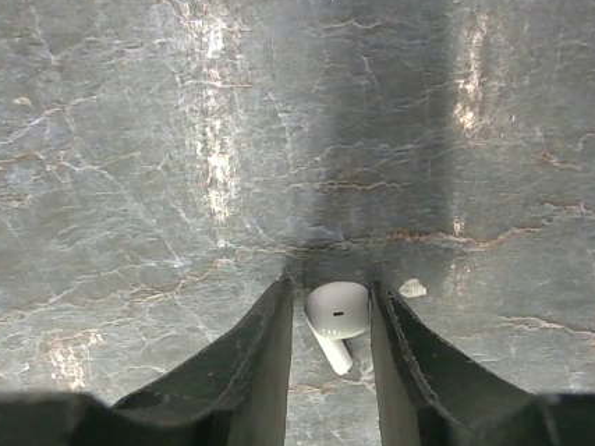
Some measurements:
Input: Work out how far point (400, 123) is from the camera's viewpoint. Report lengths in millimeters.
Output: Approximately 129 mm
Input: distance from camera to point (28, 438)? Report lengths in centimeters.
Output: Approximately 3.4 cm
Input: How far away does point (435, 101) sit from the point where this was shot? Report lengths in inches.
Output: Approximately 5.0 in
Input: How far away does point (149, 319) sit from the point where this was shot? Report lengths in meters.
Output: Approximately 0.166 m
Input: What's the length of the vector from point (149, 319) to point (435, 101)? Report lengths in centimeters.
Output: Approximately 10.3 cm
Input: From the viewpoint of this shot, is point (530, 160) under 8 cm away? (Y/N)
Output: N
